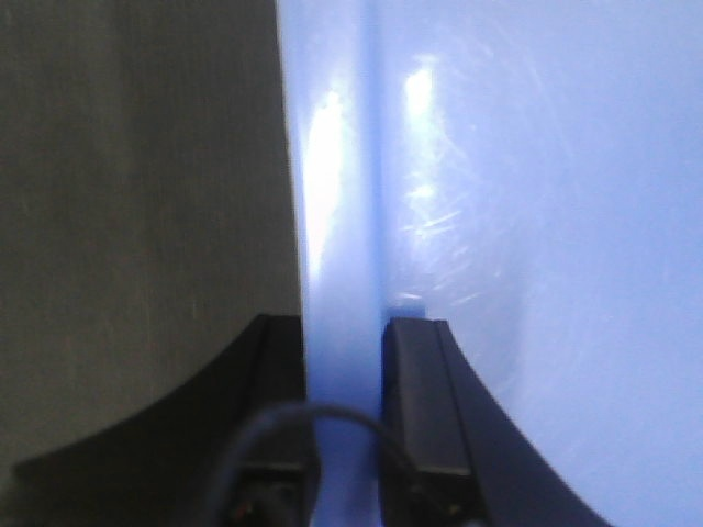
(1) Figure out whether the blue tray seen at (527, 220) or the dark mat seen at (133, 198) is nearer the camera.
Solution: The blue tray
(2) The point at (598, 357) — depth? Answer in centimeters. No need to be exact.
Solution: 16 cm
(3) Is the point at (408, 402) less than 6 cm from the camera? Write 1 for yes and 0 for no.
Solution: 0
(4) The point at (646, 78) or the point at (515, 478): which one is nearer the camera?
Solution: The point at (515, 478)
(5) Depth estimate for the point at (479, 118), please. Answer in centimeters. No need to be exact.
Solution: 15 cm
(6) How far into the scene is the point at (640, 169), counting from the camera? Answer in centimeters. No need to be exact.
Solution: 15 cm
